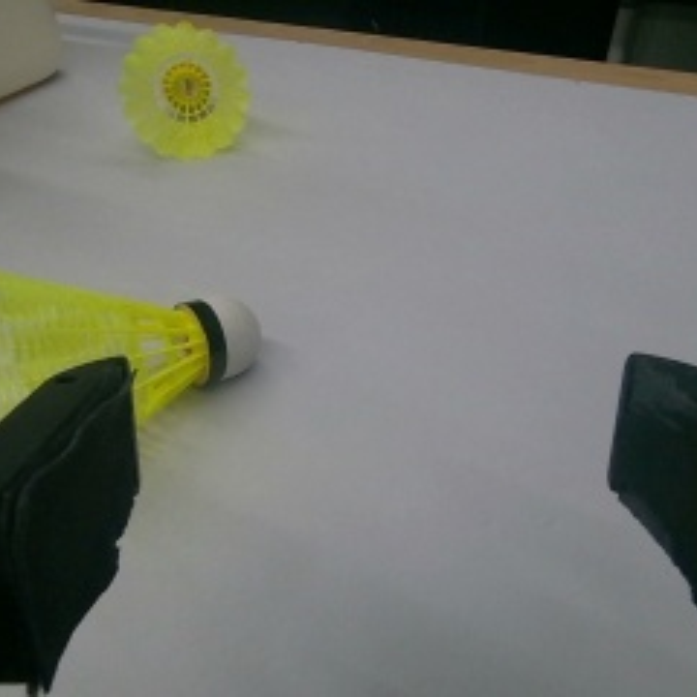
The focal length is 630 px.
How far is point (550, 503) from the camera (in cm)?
17.0
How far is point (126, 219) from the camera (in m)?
0.290
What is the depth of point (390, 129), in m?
0.351
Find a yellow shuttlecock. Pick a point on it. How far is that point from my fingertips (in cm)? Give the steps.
Where the fingertips would meet: at (371, 385), depth ≈ 11.2 cm
Yellow shuttlecock: at (184, 74), depth ≈ 31.9 cm
Forward = object depth - fingertip depth = 31.9 - 11.2 = 20.7 cm
Right of the fingertips ≈ -7.8 cm
Down from the fingertips ≈ -14.6 cm
Straight-line distance = √(forward² + right² + down²) = √(20.7² + (-7.8)² + (-14.6)²) = 26.5 cm
